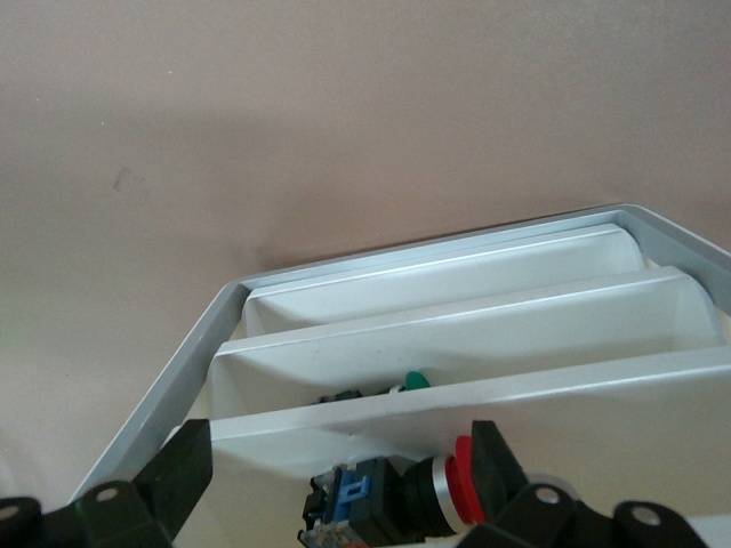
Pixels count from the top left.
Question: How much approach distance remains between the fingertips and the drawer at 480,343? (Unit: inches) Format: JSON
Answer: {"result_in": 3.0}

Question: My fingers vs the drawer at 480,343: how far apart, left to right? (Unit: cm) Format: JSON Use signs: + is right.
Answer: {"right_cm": 7.0}

